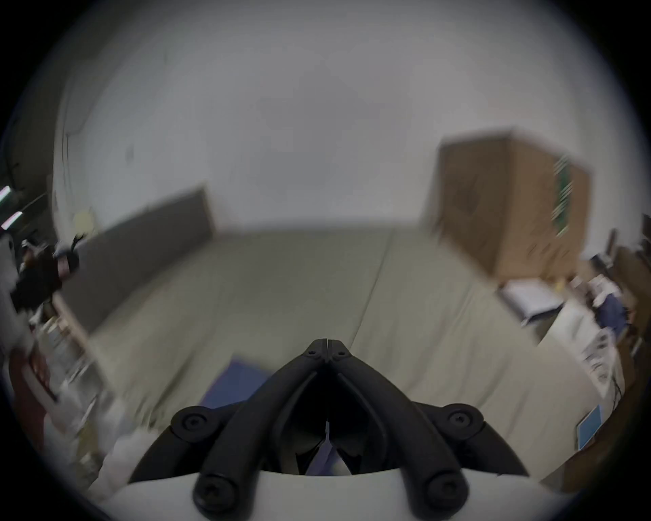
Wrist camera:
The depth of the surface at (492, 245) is 479 millimetres.
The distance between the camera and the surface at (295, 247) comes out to 795 millimetres.
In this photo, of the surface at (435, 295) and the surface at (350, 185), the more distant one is the surface at (350, 185).
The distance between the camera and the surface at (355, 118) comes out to 820 millimetres.
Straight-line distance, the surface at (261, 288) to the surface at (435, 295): 496 millimetres.
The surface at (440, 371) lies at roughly 275 millimetres from the camera.
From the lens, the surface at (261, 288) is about 562 millimetres away.
